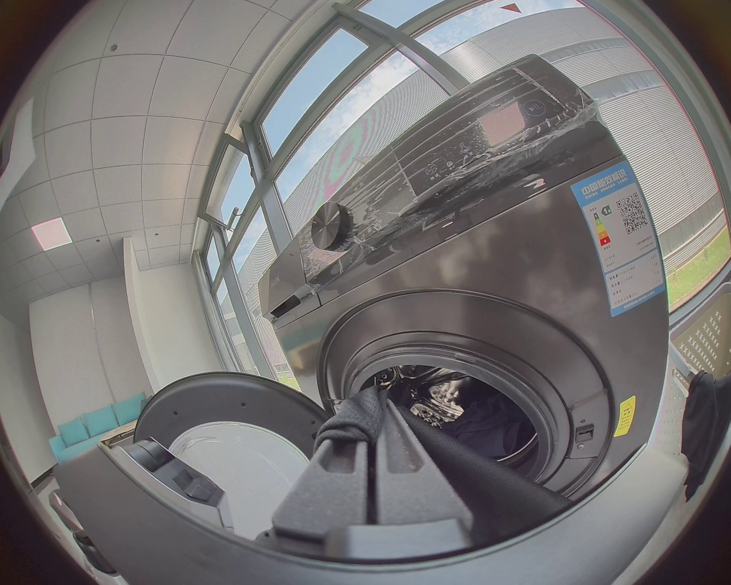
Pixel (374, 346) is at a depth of 26 cm.
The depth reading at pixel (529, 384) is 15 cm.
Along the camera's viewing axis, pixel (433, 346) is 20 cm out.
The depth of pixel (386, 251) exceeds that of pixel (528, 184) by 9 cm.
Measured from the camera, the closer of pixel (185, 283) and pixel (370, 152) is pixel (370, 152).
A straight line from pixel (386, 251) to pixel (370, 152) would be 110 cm long.
